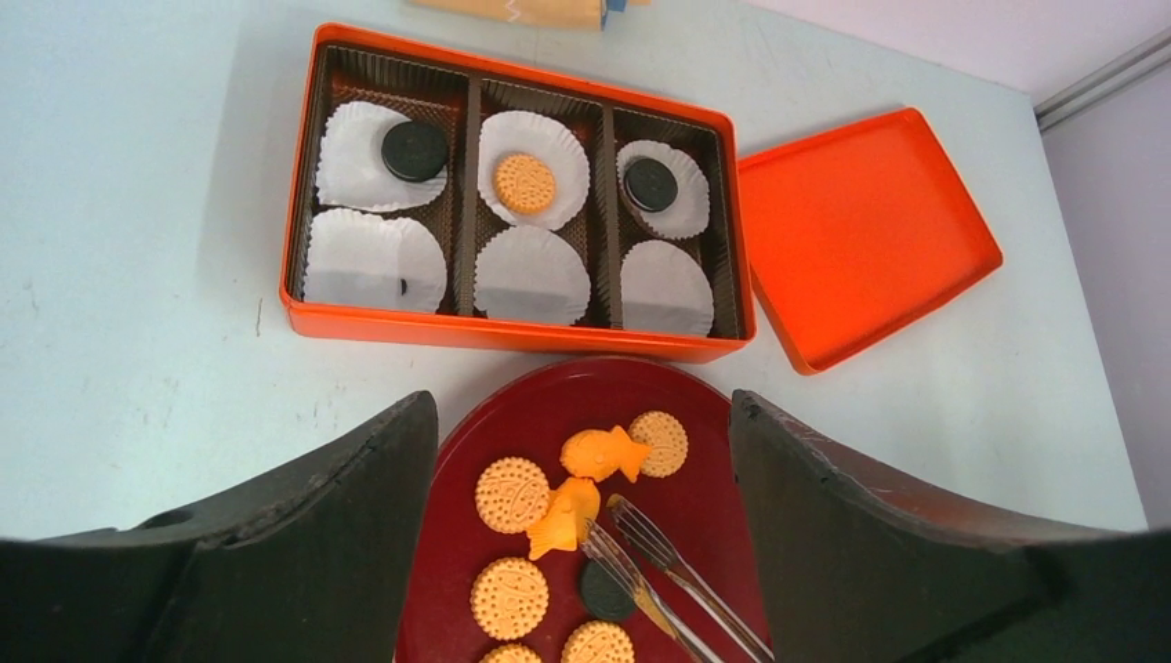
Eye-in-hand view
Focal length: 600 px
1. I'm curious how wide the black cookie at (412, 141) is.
4.5 cm.
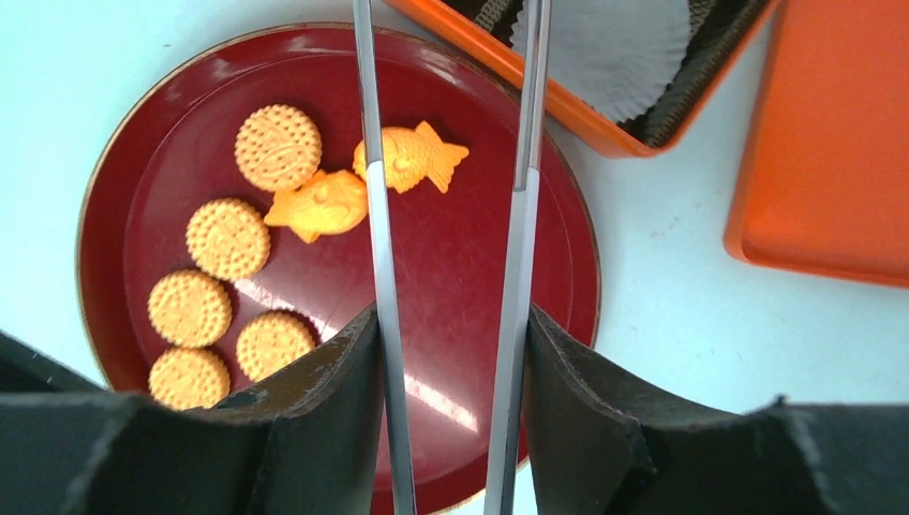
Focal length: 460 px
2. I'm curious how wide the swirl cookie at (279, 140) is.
4.9 cm.
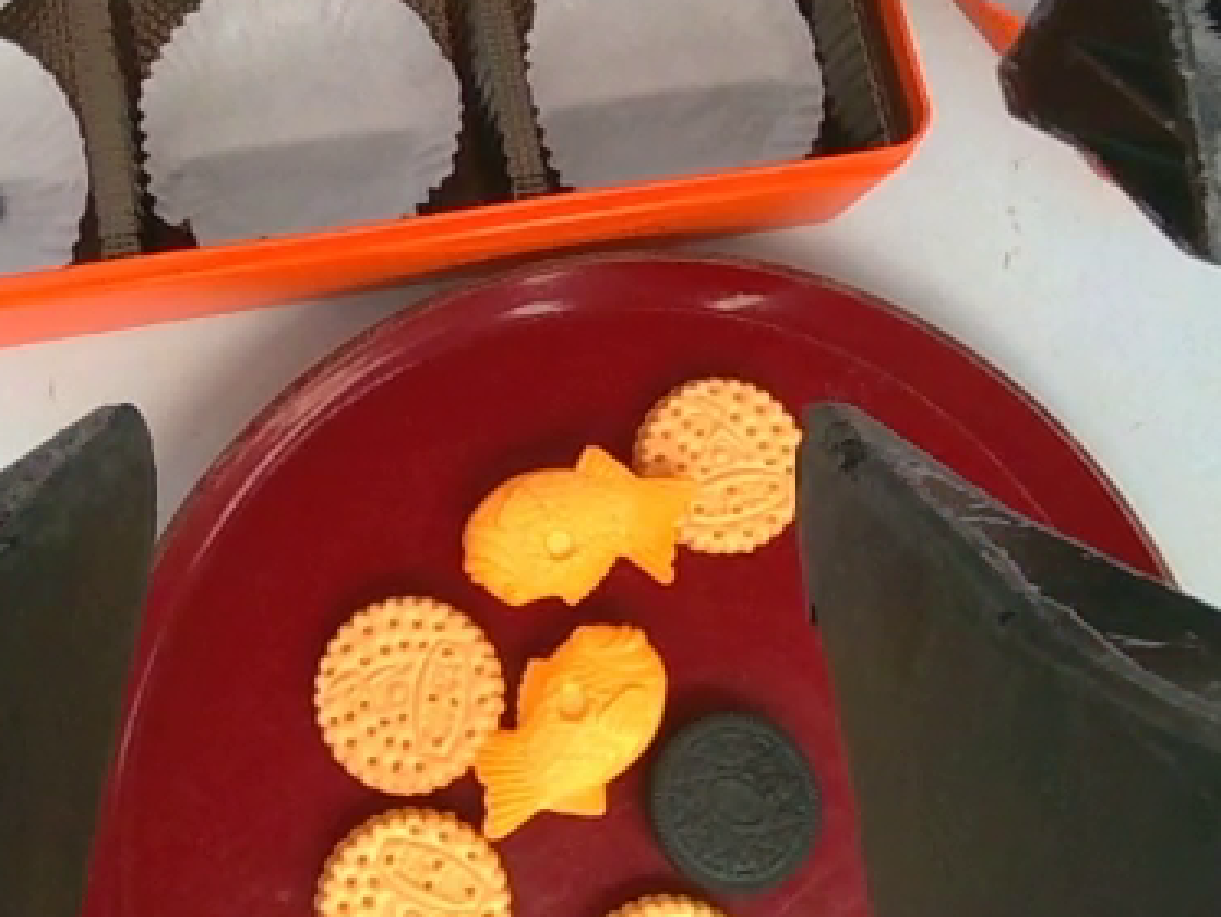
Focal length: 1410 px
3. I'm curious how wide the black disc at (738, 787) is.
4.6 cm.
